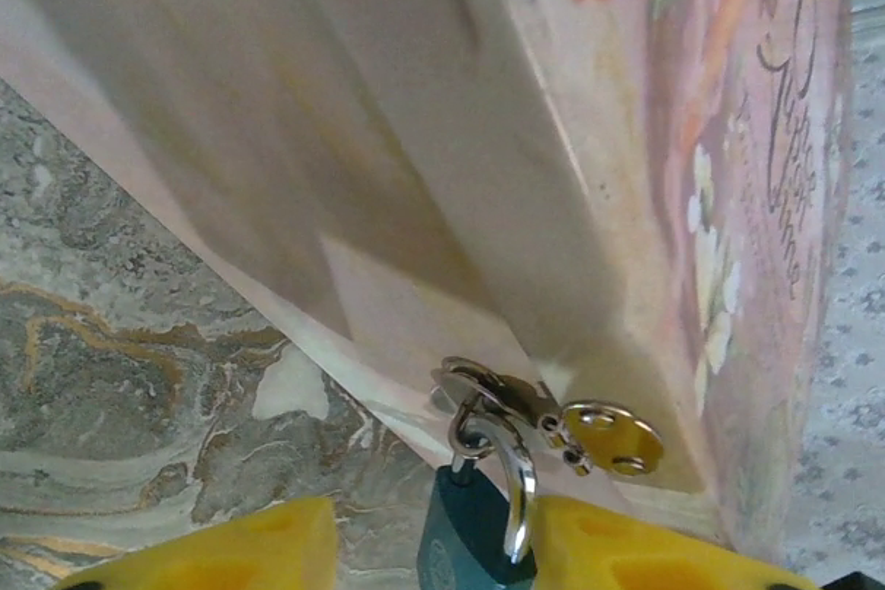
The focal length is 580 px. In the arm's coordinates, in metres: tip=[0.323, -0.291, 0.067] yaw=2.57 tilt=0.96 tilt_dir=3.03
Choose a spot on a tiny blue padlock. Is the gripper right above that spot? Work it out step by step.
Tiny blue padlock: at (478, 570)
Where the gripper would land: (250, 462)
Offset right in the picture ~ 0.003 m
Offset up in the picture ~ -0.006 m
Picture right, in the arm's axes = (cos(yaw), sin(yaw)) = (cos(2.57), sin(2.57)) = (-0.841, 0.541)
Picture up, in the arm's axes = (-sin(yaw), cos(yaw)) = (-0.541, -0.841)
Move = offset right * picture right + offset up * picture up = 0.003 * (-0.841, 0.541) + (-0.006) * (-0.541, -0.841) = (0.001, 0.007) m
Target = tip + move = (0.323, -0.291) + (0.001, 0.007) = (0.324, -0.284) m
Distance to move = sqrt(0.001**2 + 0.007**2) = 0.007 m
Lined up (within 0.02 m)? 0.007 < 0.02, so yes
